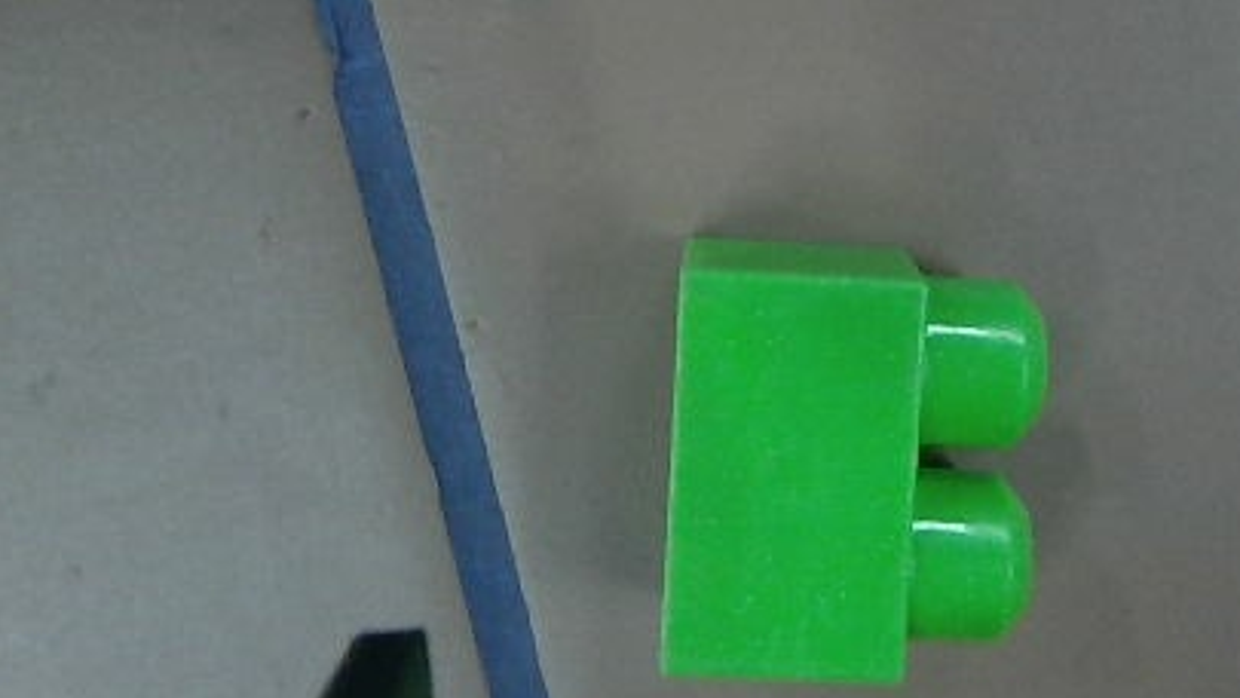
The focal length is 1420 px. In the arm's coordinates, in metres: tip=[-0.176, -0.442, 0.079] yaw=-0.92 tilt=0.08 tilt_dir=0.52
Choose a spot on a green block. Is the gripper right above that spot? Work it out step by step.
Green block: at (825, 549)
Going straight down, the gripper lands at: (829, 514)
Error right in the image ≈ -0.001 m
Error up in the image ≈ -0.006 m
Image right, in the arm's axes = (cos(yaw), sin(yaw)) = (cos(-0.92), sin(-0.92)) = (0.606, -0.796)
Image up, in the arm's axes = (-sin(yaw), cos(yaw)) = (0.796, 0.606)
Move = error right × image right + error up × image up = -0.001 × (0.606, -0.796) + (-0.006) × (0.796, 0.606) = (-0.005, -0.003) m
Target = tip + move = (-0.176, -0.442) + (-0.005, -0.003) = (-0.181, -0.445) m
Distance to move = √((-0.005)² + (-0.003)²) = 0.006 m
Lined up (within 0.02 m)? 0.006 < 0.02, so yes
